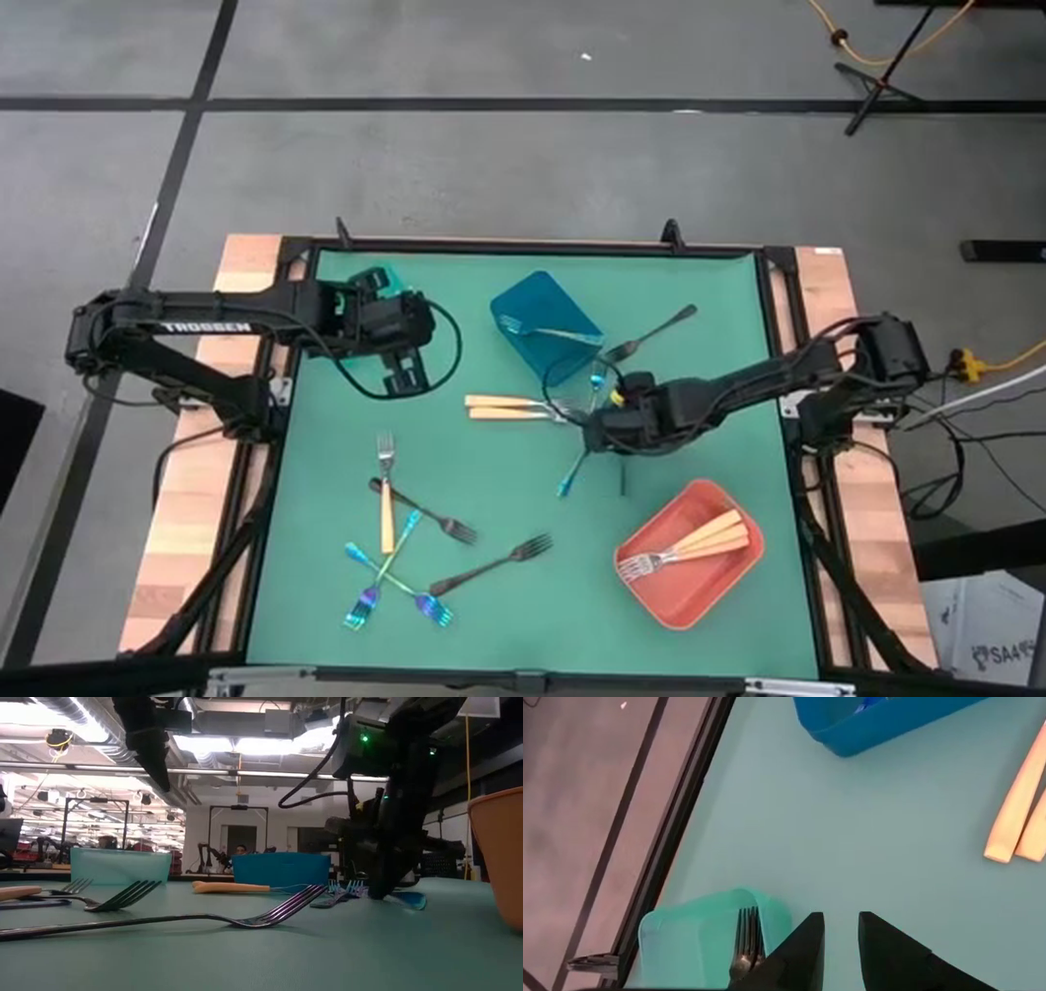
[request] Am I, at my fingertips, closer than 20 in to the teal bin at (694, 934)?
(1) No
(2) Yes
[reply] (2)
